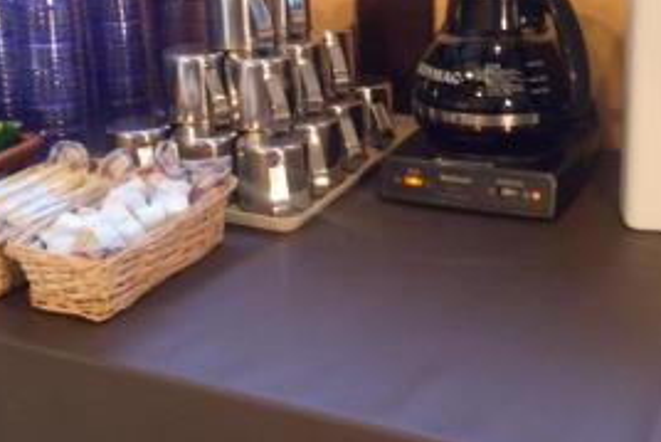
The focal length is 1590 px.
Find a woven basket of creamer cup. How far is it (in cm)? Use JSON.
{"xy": [122, 265], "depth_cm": 134.1}
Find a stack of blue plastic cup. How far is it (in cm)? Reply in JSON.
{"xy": [53, 18], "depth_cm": 168.6}
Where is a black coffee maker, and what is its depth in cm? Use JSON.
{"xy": [499, 104], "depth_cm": 149.6}
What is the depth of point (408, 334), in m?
1.309
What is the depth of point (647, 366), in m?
1.248
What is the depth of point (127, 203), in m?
1.402
